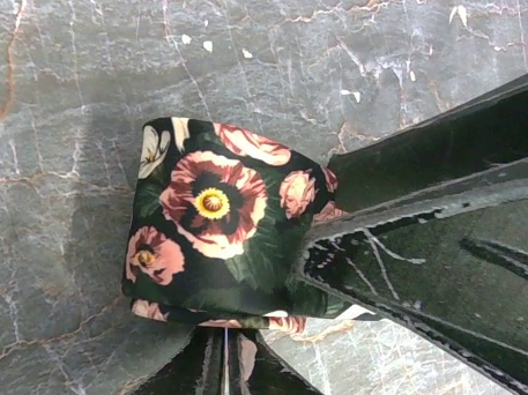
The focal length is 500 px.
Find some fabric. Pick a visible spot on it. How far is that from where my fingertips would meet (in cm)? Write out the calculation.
Where the fingertips would meet: pixel (225, 317), depth ~ 14.9 cm
Fabric: pixel (236, 194), depth ~ 10.7 cm
Forward = object depth - fingertip depth = 10.7 - 14.9 = -4.2 cm
Right of the fingertips ~ 0.3 cm
Down from the fingertips ~ -3.1 cm
Distance = sqrt(forward**2 + right**2 + down**2) = sqrt((-4.2)**2 + 0.3**2 + (-3.1)**2) = 5.2 cm
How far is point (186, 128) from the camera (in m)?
0.107
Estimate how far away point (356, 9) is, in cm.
17.5
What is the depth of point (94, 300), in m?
0.134
